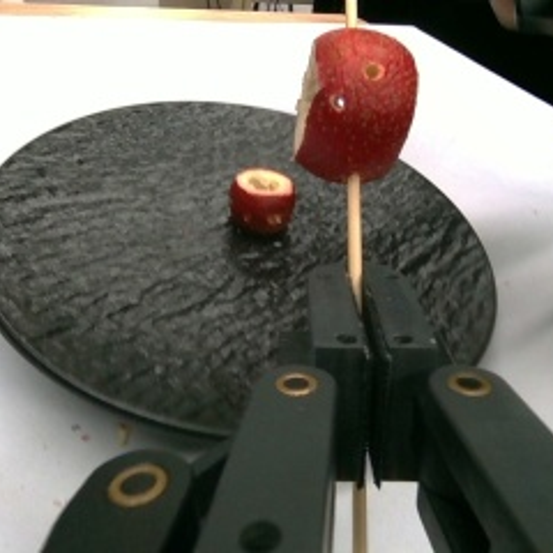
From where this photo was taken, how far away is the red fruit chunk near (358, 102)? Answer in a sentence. The red fruit chunk near (358, 102) sits 9.5cm from the camera.
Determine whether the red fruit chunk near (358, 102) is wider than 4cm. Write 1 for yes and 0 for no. 0
